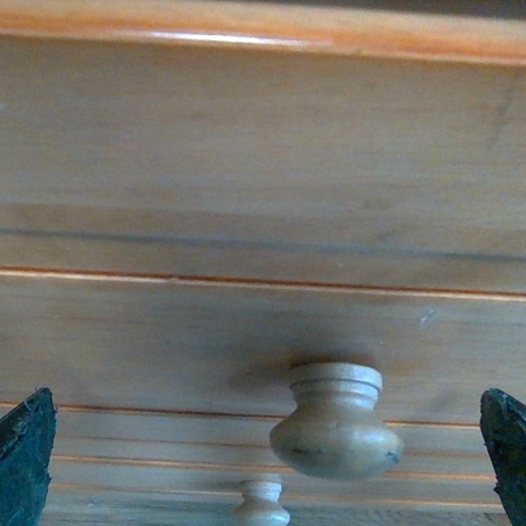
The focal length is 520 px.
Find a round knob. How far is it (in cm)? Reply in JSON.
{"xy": [333, 421], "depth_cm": 9.1}
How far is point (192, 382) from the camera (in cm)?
11.6
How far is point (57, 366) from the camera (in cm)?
11.0
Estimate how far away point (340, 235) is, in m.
0.07
